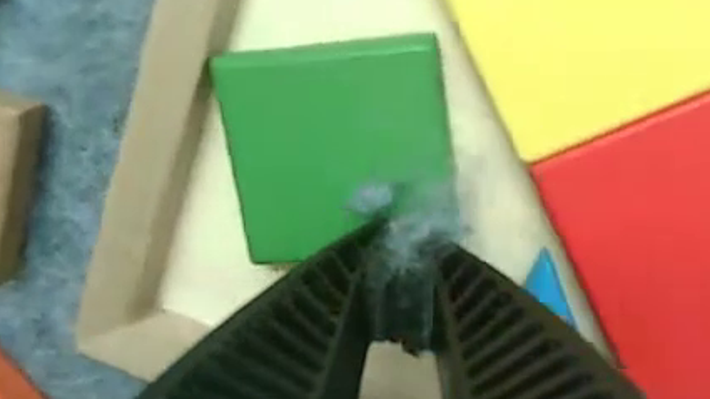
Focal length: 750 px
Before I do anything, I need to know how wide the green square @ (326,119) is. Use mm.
~35 mm
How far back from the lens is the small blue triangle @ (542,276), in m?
~0.124 m
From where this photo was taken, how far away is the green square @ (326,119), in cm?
~11.7 cm
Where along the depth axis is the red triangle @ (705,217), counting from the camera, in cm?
~11.6 cm
